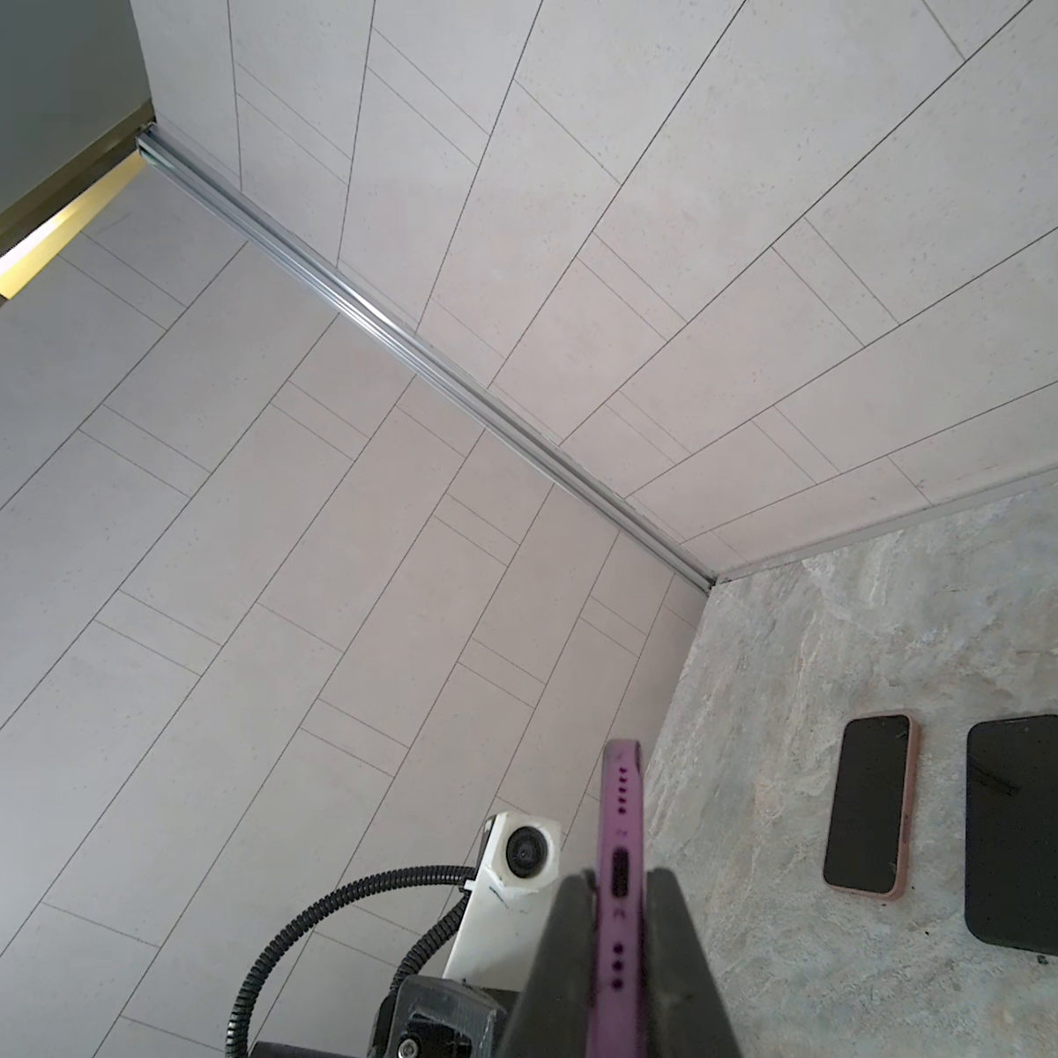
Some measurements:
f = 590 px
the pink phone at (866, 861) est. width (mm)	68
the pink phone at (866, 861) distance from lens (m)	0.492
